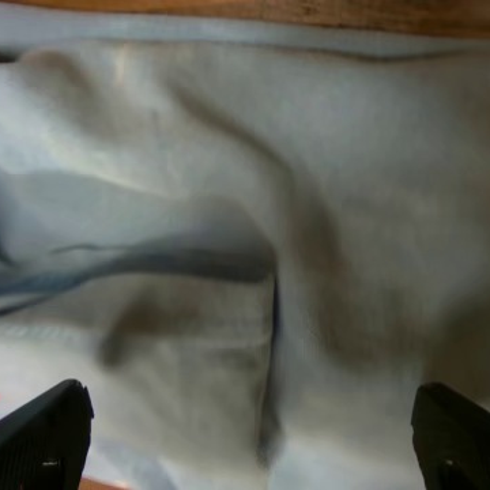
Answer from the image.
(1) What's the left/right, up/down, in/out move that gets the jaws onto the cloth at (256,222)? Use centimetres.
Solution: 0.2 to the right; 2.4 up; 4.5 forward
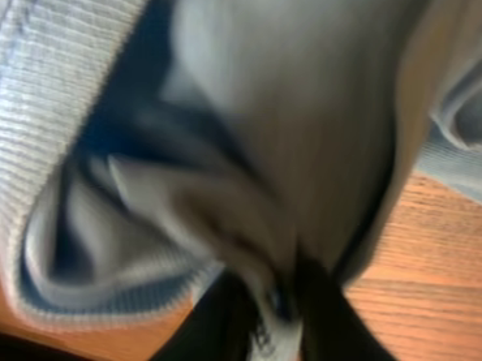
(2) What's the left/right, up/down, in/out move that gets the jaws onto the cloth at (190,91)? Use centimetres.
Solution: 2.1 to the left; 3.4 up; 2.8 forward
